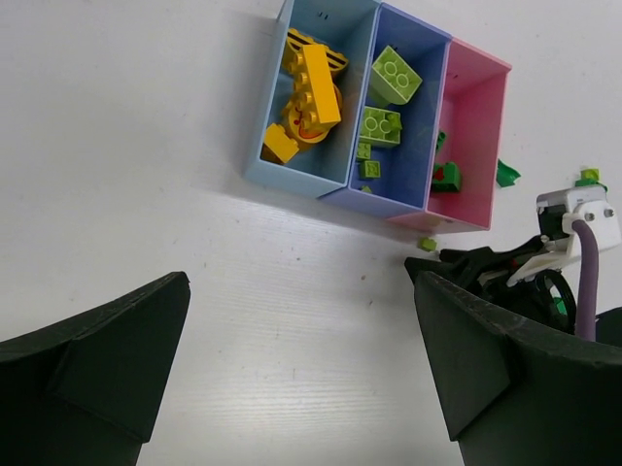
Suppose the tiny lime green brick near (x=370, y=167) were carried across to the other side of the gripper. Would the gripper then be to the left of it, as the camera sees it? No.
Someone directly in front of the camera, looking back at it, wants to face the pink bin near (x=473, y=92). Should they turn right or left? Left.
